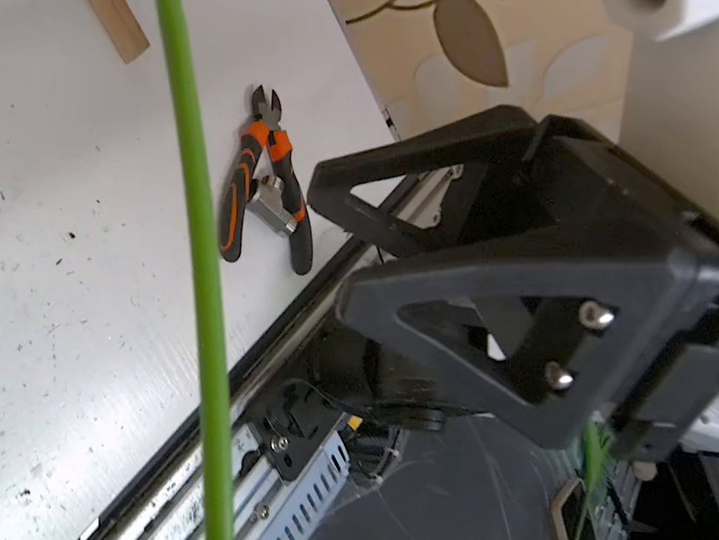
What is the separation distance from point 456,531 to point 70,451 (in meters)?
0.421

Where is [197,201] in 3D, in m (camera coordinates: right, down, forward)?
(-0.027, -0.010, 0.091)

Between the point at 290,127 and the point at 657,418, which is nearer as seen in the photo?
the point at 657,418

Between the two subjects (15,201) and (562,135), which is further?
(15,201)

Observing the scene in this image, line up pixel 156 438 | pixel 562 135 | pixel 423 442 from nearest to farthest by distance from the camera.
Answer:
pixel 562 135
pixel 156 438
pixel 423 442

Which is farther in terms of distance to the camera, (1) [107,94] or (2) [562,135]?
(1) [107,94]

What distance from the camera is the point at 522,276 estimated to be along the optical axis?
0.163 m

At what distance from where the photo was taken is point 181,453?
1.328ft

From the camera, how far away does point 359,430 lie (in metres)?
0.548

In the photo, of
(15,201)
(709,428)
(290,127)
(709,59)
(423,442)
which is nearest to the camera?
(709,59)

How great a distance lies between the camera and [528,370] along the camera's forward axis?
0.182m

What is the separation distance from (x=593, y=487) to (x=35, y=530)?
0.721 meters

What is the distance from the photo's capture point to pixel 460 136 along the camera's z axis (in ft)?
0.661

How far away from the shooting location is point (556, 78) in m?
0.644

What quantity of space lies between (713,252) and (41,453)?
0.339m

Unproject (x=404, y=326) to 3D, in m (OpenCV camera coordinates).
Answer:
(0.010, 0.015, 0.170)

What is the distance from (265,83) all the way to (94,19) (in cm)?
16.6

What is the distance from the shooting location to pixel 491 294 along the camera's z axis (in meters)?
0.164

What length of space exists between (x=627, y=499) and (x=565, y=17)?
0.663 meters

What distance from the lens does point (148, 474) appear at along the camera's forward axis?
0.388 meters

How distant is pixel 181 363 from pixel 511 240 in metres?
0.304

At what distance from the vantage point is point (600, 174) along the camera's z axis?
0.613 ft

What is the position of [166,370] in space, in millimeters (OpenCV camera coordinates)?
(-142, 69, 399)
